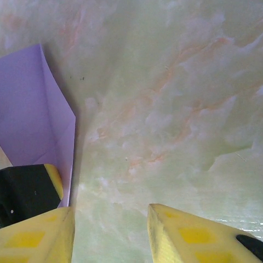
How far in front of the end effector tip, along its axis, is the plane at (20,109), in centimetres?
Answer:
14.3
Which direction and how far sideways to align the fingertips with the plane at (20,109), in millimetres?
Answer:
left by 92
